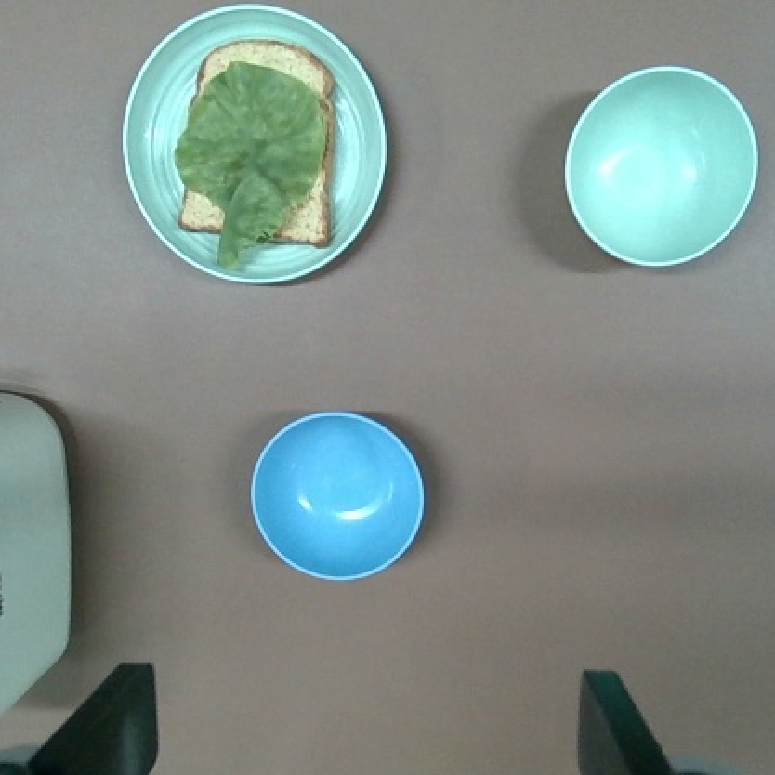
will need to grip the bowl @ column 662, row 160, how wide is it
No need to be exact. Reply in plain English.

I'd say 135mm.

